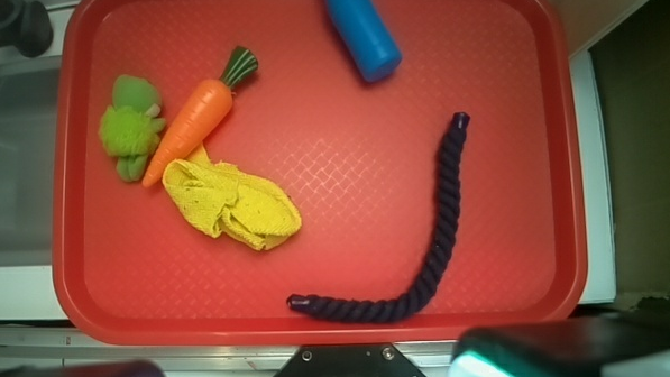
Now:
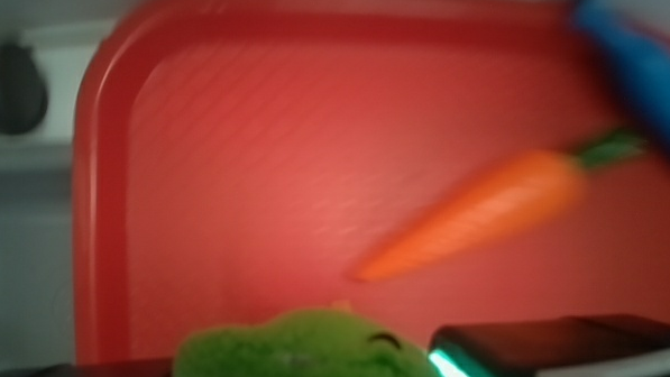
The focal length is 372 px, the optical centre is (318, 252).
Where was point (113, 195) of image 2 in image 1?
[81, 75]
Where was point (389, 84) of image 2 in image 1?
[222, 14]
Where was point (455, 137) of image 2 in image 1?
[258, 38]
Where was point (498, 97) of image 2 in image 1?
[282, 17]
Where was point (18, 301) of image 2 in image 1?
[26, 150]
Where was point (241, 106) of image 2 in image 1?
[147, 29]
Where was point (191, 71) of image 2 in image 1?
[123, 15]
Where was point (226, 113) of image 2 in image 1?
[139, 34]
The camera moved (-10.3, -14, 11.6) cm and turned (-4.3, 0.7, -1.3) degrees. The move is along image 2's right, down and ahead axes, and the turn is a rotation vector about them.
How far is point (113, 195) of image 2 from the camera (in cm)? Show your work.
Match in image 1: (81, 75)
Lens distortion: too large to triangulate
Depth ≈ 14.6 cm
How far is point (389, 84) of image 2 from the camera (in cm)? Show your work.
Match in image 1: (222, 14)
Lens distortion: too large to triangulate
Depth ≈ 15.0 cm
